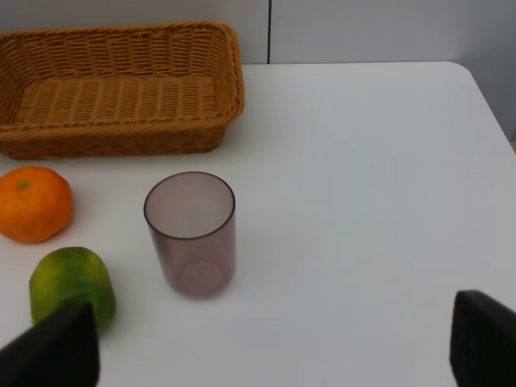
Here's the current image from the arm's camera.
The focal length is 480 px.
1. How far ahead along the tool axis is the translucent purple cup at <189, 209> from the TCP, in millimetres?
274 millimetres.
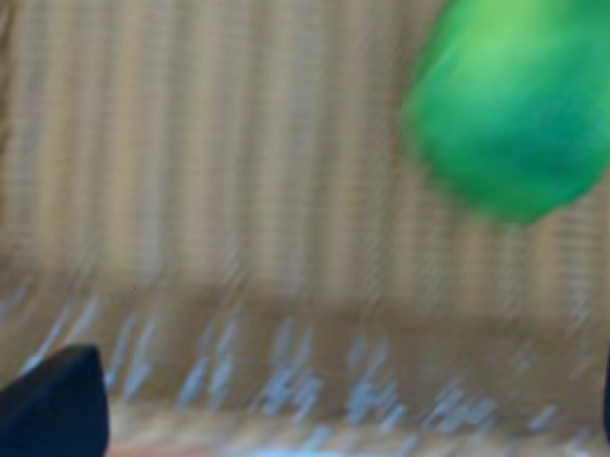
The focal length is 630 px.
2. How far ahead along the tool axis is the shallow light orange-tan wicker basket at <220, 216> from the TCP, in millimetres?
118 millimetres.
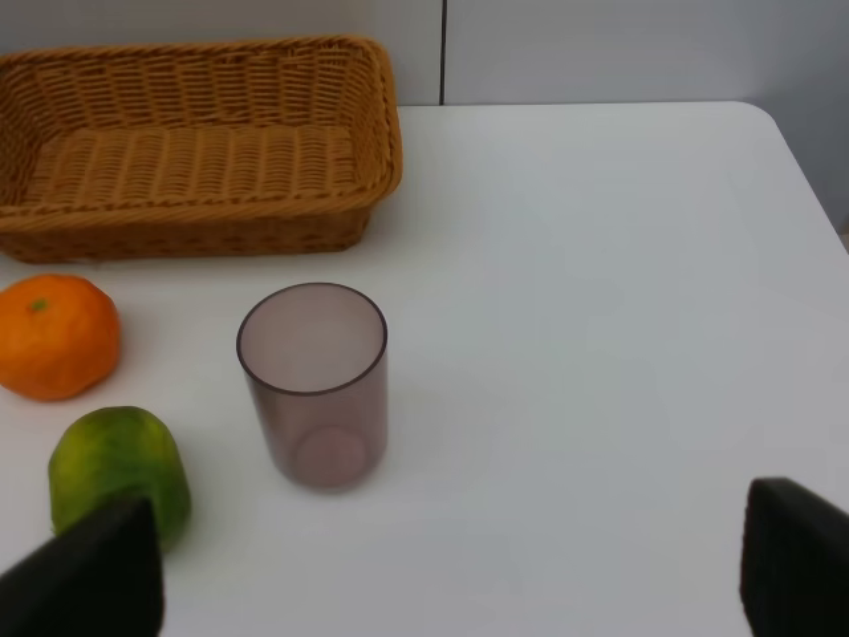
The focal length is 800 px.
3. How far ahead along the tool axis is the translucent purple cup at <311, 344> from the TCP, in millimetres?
274 millimetres.
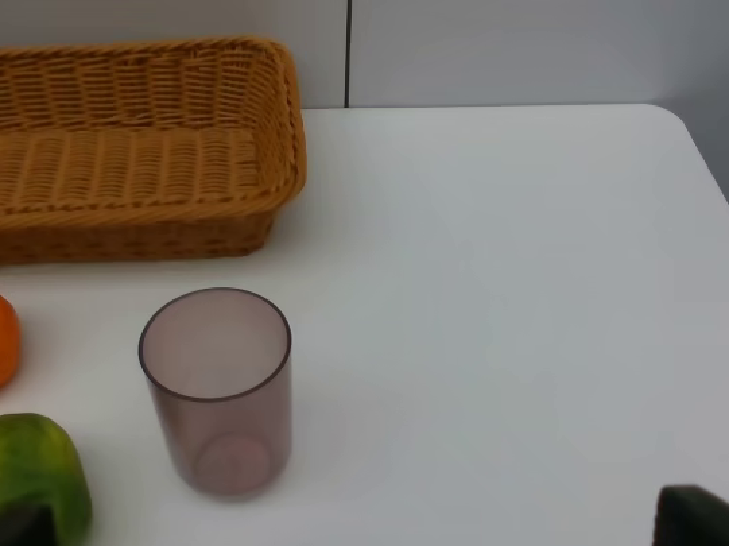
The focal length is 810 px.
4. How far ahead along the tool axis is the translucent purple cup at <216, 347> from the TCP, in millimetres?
274 millimetres.
